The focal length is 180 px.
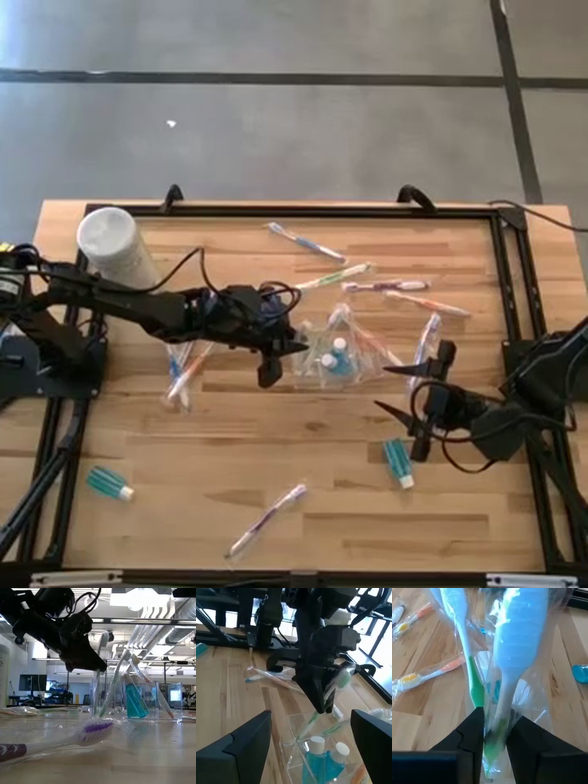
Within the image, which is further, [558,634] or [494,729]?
[558,634]

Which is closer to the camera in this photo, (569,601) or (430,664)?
(430,664)

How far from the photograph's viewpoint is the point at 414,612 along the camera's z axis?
327 millimetres

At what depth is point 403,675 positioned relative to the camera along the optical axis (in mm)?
241

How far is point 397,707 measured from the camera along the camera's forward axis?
0.692 ft

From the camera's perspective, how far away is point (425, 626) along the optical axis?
1.023 ft

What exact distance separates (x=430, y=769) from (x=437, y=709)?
7.69 inches

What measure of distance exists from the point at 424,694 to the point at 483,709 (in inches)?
6.03

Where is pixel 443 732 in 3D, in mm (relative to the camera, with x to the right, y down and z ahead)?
(-55, 55, 205)

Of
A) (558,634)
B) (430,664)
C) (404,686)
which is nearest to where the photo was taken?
(404,686)

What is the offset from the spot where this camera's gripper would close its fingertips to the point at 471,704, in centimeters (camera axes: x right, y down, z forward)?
(-2.8, 0.5, 12.7)

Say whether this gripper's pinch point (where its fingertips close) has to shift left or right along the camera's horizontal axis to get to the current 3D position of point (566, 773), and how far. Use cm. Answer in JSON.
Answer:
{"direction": "right", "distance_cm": 1.7}

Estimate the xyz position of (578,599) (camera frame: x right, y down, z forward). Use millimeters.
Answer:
(228, -223, 471)

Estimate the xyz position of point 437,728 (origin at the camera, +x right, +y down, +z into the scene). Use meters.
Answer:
(-0.064, 0.051, 0.206)

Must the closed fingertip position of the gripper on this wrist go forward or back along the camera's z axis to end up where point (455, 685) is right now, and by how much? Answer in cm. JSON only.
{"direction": "forward", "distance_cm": 13.9}

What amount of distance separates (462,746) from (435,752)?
26mm

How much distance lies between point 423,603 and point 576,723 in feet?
1.161

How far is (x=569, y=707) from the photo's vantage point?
269mm

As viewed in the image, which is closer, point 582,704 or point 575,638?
point 582,704

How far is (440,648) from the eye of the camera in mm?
288

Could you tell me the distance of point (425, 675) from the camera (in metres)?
0.244

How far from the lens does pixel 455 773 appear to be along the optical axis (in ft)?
0.115

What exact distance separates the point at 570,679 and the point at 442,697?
213mm

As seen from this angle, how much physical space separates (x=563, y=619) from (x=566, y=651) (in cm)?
12.3

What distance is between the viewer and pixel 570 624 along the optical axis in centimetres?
42.2

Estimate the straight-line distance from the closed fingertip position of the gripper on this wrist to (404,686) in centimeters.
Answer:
16.0

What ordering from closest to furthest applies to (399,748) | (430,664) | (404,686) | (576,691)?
(399,748)
(404,686)
(430,664)
(576,691)
